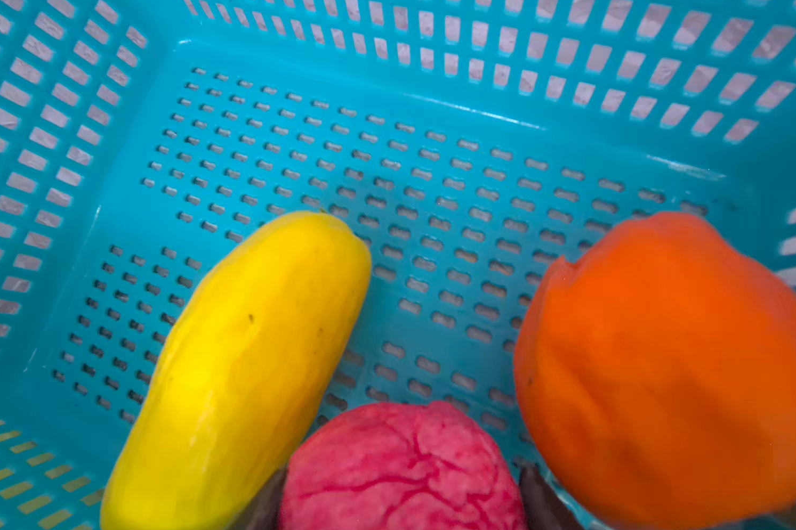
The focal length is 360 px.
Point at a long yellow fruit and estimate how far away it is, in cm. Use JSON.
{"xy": [254, 347], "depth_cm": 10.6}
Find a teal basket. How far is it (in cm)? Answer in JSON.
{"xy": [115, 115], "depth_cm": 18.3}
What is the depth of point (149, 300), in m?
0.17
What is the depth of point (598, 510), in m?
0.09
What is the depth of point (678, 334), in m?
0.07
